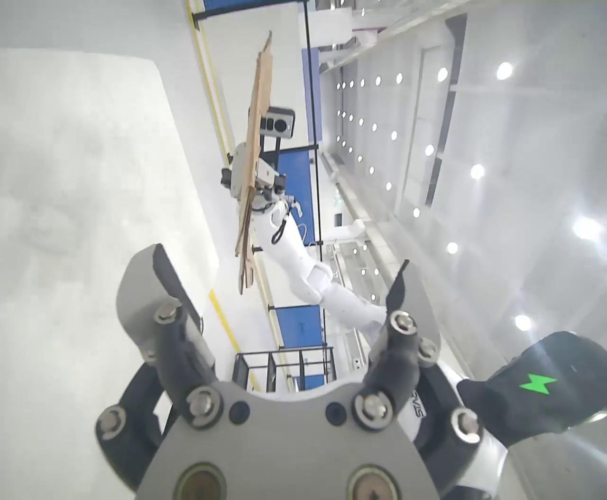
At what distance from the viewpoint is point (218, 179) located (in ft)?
8.43

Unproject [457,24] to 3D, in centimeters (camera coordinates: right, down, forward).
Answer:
(283.3, -388.4, 341.2)

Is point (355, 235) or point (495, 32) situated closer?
point (495, 32)

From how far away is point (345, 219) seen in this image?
21.928ft

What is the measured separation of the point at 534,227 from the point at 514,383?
379.8cm

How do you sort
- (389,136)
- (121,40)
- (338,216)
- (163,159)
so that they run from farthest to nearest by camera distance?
(338,216) > (389,136) > (121,40) > (163,159)

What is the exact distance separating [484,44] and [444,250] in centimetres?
337.9

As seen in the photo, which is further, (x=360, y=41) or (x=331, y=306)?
(x=360, y=41)

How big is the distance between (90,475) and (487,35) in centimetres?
553.3

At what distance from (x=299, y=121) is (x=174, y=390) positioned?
3.11 m

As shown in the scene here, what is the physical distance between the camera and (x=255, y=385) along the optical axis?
2.88 metres

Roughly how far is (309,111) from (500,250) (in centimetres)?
349.5

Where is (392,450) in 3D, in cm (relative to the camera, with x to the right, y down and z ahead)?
(2.4, 4.6, 5.1)

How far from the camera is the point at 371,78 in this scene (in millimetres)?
5851

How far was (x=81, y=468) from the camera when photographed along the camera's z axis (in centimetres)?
24.2

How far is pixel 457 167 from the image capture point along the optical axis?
3893mm

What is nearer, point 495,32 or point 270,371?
point 270,371

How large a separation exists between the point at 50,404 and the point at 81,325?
0.09m

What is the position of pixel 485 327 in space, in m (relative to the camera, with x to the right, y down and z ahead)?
(3.288, 1.235, 3.639)

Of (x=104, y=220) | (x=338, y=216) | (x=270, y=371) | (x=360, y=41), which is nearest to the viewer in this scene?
(x=104, y=220)

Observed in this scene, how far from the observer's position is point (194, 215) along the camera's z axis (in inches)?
25.49

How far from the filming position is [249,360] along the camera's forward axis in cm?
273.6

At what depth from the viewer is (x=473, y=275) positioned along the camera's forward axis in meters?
3.81
